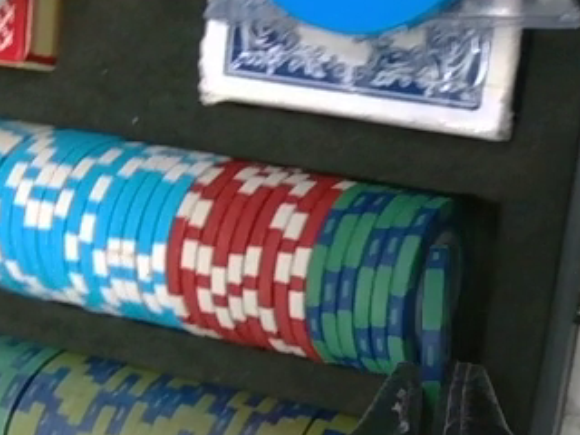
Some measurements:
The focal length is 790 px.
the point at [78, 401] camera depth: 18.8 cm
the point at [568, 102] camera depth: 14.8 cm
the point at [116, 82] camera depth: 19.1 cm
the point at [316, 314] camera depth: 15.7 cm
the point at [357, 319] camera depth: 15.4 cm
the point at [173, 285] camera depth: 17.1 cm
